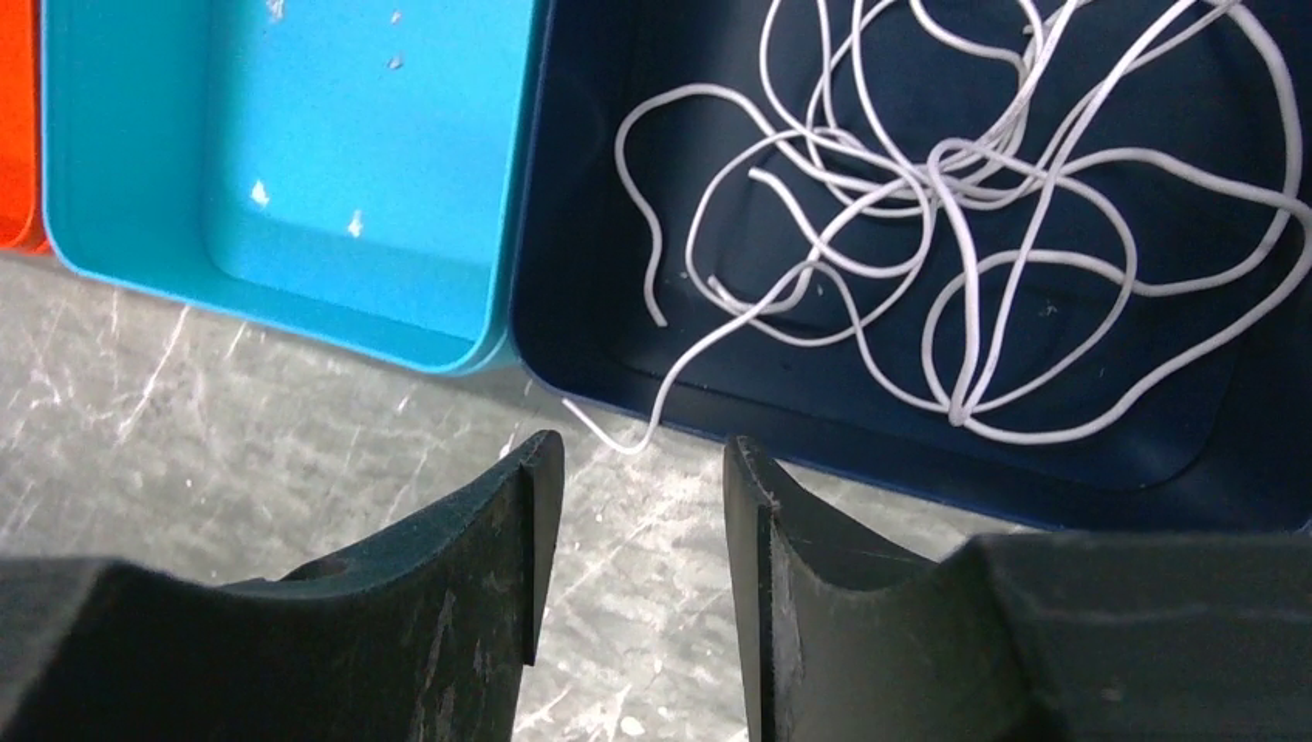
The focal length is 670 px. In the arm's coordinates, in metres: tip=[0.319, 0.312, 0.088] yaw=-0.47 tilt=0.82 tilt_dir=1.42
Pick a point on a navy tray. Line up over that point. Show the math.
Navy tray: at (1199, 464)
Spot straight below the gripper: (678, 431)
Gap right in the image ~ 0.130 m
Gap up in the image ~ -0.010 m
Image right, in the arm's axes = (cos(yaw), sin(yaw)) = (cos(-0.47), sin(-0.47)) = (0.892, -0.453)
Image up, in the arm's axes = (-sin(yaw), cos(yaw)) = (0.453, 0.892)
Move = gap right * image right + gap up * image up = 0.130 * (0.892, -0.453) + (-0.010) * (0.453, 0.892) = (0.111, -0.068) m
New position = tip + move = (0.319, 0.312) + (0.111, -0.068) = (0.430, 0.244) m
Distance to move = sqrt(0.111**2 + (-0.068)**2) = 0.130 m
Lined up to begin with (within 0.02 m)? 0.130 >= 0.02, so no
